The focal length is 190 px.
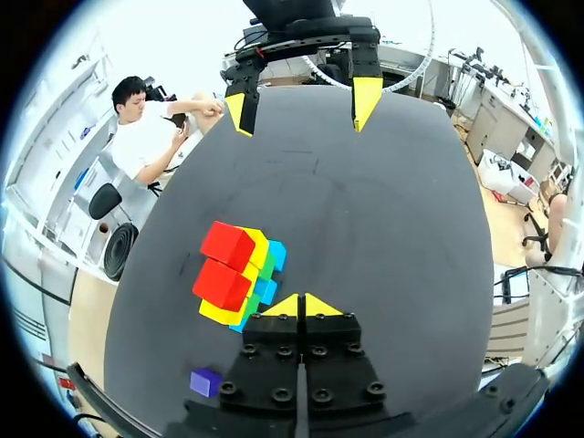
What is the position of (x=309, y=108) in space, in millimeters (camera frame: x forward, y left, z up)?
(442, -23, 303)

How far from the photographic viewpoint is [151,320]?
8.75 inches

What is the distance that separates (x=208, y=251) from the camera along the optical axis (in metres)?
0.14

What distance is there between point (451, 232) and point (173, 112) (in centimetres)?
135.5

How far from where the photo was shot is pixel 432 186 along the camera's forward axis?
276 millimetres

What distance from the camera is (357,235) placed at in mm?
256

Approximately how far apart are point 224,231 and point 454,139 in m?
0.53

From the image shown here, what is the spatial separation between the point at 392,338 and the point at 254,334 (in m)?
0.20

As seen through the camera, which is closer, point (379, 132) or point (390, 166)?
point (390, 166)

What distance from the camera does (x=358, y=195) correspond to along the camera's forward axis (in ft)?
0.94

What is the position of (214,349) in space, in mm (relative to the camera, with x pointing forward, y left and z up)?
(199, 116, -171)

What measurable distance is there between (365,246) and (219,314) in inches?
7.62

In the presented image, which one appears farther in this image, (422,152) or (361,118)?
(422,152)

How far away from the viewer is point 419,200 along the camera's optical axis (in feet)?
0.88

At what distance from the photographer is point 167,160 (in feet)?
2.97

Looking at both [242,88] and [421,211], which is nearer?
[242,88]

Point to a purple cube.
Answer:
[207,381]

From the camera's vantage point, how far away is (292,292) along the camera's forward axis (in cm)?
23.0
